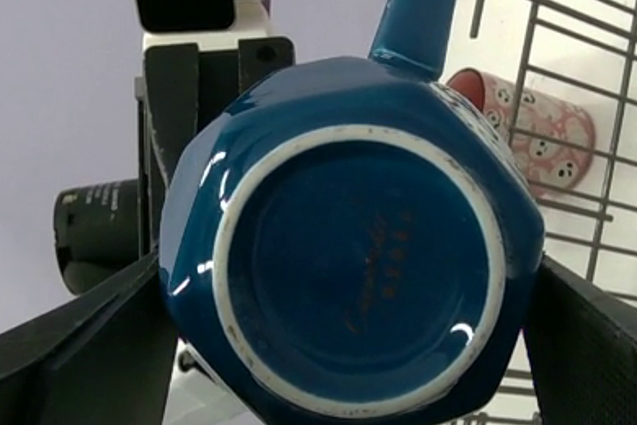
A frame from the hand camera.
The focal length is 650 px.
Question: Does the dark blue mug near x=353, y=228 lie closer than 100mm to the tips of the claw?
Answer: Yes

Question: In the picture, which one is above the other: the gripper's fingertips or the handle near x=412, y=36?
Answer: The handle near x=412, y=36 appears above the gripper's fingertips in the picture.

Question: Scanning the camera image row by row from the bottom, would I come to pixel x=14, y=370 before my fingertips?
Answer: Yes.

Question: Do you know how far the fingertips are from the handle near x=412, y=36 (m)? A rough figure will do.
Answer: Distance is 0.05m.

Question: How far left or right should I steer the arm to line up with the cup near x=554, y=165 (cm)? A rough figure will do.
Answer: Probably 17cm right.

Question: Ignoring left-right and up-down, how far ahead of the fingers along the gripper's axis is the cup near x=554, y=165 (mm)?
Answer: About 262mm.

